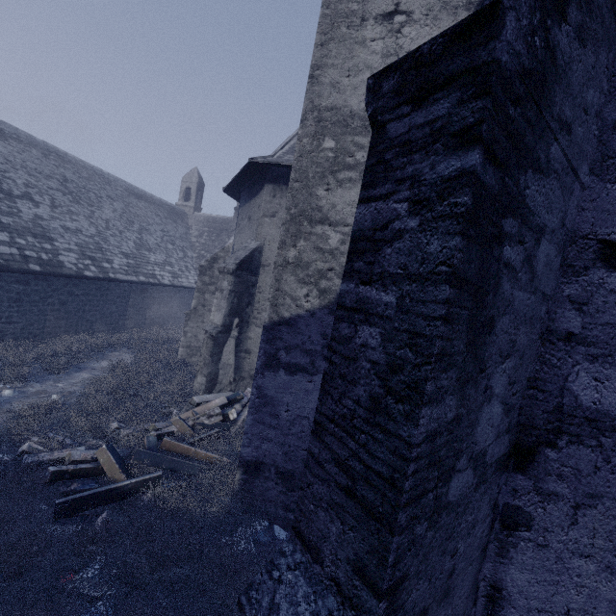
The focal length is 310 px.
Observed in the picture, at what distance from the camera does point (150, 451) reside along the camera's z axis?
5.28 meters

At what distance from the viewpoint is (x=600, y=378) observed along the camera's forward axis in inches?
79.9

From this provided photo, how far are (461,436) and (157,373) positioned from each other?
403 inches

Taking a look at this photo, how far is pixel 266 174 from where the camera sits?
9539 millimetres

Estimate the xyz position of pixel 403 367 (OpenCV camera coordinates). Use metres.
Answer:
(0.41, 0.25, 1.32)

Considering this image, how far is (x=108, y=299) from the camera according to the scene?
13953 mm

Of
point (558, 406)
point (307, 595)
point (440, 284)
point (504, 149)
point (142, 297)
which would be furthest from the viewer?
point (142, 297)

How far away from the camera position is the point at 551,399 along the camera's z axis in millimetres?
2088

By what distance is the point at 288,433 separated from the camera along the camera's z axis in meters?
4.91

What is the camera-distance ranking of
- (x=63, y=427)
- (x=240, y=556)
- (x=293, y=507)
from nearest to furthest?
(x=240, y=556), (x=293, y=507), (x=63, y=427)

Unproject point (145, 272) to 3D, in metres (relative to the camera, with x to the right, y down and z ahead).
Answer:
(-8.56, -1.85, 16.25)

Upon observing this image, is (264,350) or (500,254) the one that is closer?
(500,254)

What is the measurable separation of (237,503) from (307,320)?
10.0 feet

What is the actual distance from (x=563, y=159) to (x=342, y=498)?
7.20ft

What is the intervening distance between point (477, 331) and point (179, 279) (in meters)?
19.5

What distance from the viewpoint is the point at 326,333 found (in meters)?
4.80

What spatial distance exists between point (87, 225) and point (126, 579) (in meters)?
15.6

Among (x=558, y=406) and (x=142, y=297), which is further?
(x=142, y=297)

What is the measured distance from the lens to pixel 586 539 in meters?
2.04

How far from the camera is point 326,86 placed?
4.86 metres

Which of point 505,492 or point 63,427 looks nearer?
point 505,492

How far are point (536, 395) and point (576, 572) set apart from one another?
1.19 meters

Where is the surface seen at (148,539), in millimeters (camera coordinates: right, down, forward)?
(-2018, 2933, 3902)
